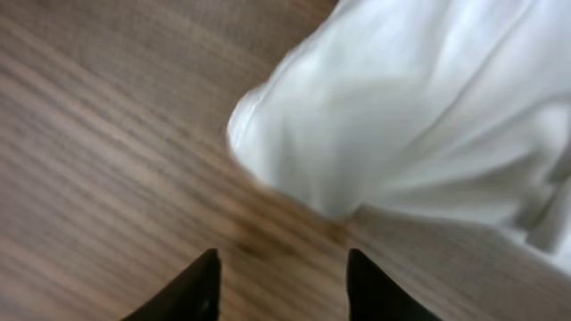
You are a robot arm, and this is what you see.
Q: Is the white fabric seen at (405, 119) less than 5 inches away from the gripper tips or not? Answer yes or no.
A: Yes
